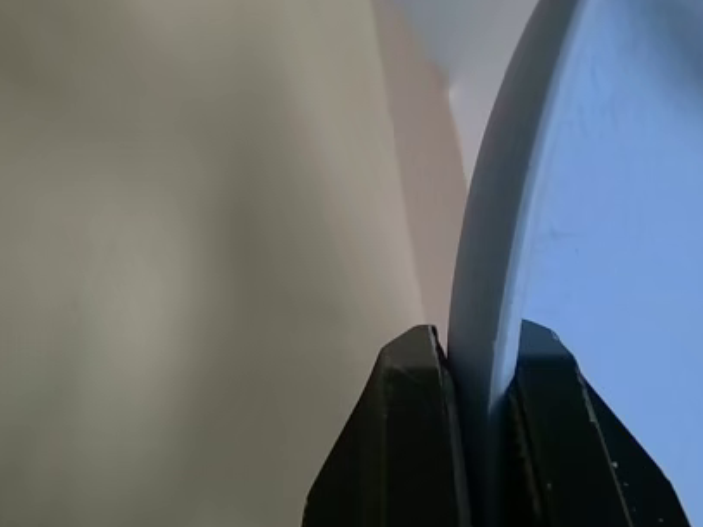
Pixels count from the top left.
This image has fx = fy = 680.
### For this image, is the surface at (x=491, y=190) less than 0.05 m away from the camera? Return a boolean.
false

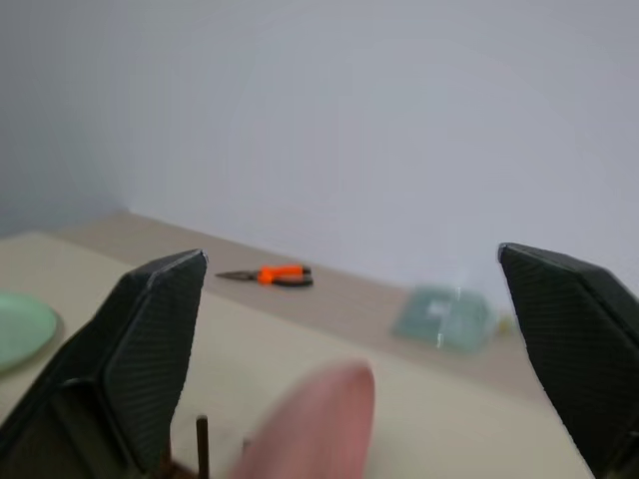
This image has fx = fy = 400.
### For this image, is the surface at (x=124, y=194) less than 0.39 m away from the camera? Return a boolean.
false

